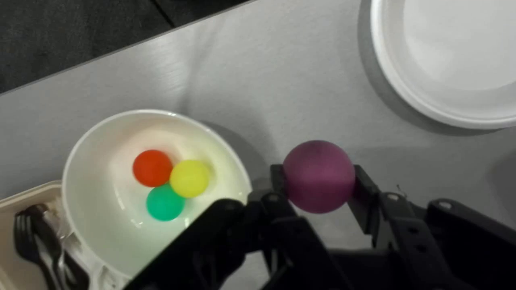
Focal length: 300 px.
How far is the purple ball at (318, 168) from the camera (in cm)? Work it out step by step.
Real size ≈ 3.9 cm
Edges: (315, 140), (324, 213)
Size in pixels = √((324 - 315)² + (213 - 140)²) = 74 px
Depth = focal length · real size / size in pixels = 300 · 3.9 / 74 = 15.8 cm
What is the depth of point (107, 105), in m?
0.332
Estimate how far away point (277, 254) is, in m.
0.103
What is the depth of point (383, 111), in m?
0.318
